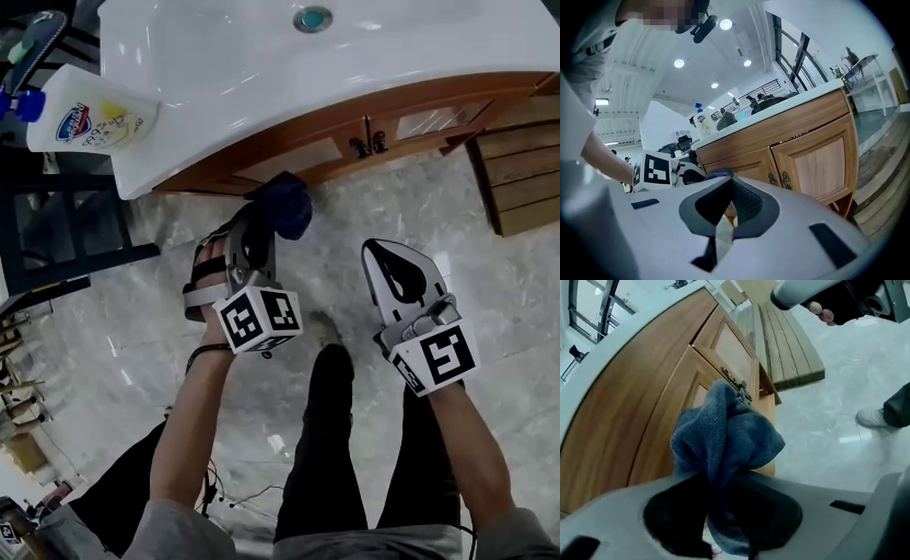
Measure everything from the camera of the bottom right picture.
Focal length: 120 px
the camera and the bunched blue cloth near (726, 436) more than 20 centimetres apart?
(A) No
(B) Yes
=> (A) No
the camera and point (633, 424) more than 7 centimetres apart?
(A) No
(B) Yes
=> (B) Yes
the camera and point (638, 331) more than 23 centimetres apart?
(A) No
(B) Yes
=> (A) No
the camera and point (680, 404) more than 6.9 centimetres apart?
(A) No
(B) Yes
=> (B) Yes
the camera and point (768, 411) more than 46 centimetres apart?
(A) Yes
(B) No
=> (A) Yes
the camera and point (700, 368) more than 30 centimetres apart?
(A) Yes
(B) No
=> (B) No
